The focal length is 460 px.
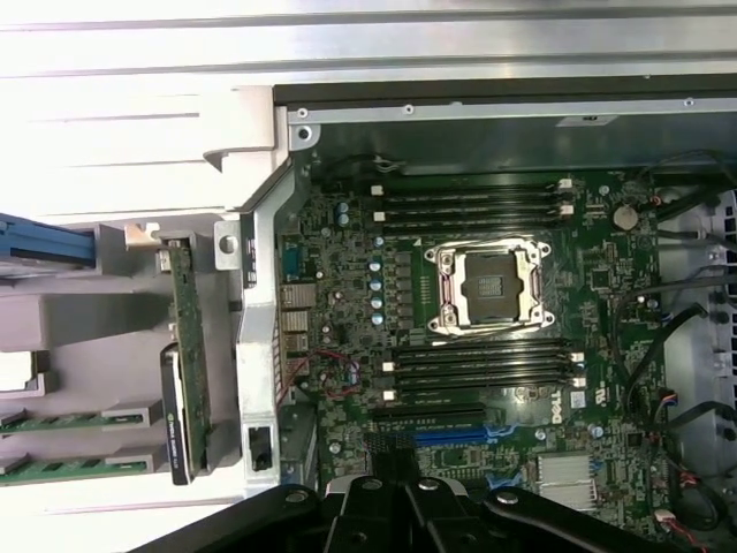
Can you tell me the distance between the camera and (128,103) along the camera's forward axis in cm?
37.6

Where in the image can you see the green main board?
(346, 288)

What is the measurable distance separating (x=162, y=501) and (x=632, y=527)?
38.5 cm

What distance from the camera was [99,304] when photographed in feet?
0.95

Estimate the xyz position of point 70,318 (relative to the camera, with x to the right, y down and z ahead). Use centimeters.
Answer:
(-16.7, 2.1, 25.3)

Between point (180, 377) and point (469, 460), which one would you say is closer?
point (180, 377)

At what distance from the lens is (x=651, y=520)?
0.37m

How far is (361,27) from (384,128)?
21.1 centimetres

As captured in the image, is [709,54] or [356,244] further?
[709,54]

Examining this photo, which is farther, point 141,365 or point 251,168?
point 141,365

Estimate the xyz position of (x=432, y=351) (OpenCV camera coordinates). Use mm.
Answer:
(51, 55, 358)

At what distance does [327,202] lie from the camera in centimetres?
36.0

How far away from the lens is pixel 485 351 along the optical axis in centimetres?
36.0

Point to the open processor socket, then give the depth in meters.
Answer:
(494, 286), 0.360 meters

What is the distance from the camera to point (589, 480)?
1.166 feet

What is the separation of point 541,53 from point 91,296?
399 millimetres

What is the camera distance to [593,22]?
393mm

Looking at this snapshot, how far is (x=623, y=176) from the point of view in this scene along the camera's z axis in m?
0.37

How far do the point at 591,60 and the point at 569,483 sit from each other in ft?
1.17
